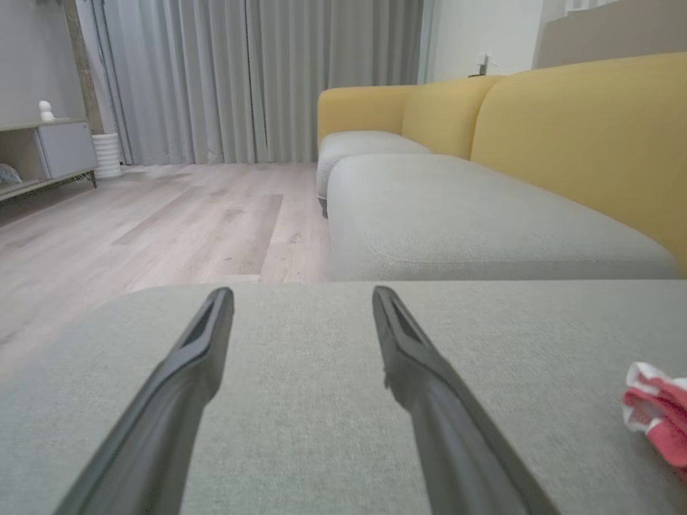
Prompt: At which pixel can you see a long sofa, and how far away, in inches? It may not be in the frame, in which case answer missing.
Response: (617,143), 33 inches

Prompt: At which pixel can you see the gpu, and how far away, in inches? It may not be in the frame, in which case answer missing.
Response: missing

